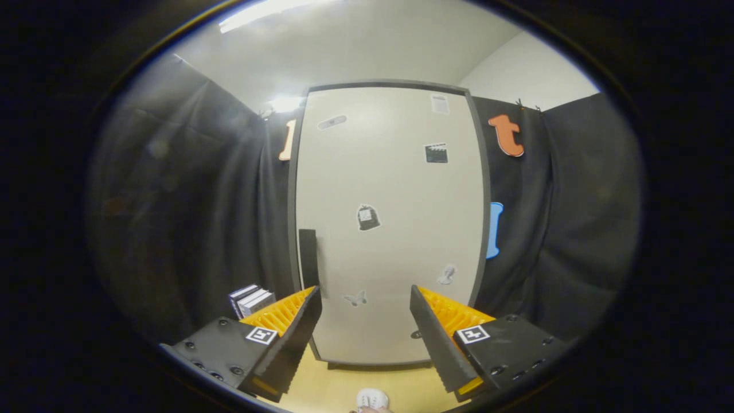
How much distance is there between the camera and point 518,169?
683 mm

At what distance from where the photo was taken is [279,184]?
912 mm

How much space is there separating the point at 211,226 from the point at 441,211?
89.3 cm

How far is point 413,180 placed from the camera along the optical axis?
1.016ft

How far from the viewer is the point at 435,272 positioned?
319 millimetres

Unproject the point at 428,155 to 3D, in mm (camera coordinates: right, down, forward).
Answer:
(100, -117, 306)

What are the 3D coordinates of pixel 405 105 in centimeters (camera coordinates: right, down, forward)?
(6.4, -23.9, 30.2)

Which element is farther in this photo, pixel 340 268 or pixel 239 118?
pixel 239 118

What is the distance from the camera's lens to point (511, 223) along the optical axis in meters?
0.718

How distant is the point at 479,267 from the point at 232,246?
0.981 metres

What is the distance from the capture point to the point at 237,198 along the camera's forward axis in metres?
0.774

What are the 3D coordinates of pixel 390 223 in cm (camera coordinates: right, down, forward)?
(3.2, 1.8, 31.6)

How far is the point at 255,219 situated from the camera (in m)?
0.890

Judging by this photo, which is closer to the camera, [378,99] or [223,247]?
[378,99]

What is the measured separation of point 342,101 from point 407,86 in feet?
0.463

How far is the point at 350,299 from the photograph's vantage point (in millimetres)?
329

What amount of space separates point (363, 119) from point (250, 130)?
0.916 m

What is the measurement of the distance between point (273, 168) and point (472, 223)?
1010 millimetres

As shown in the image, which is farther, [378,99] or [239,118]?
[239,118]

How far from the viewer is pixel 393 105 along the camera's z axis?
30.3 cm

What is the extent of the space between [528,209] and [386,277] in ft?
2.680
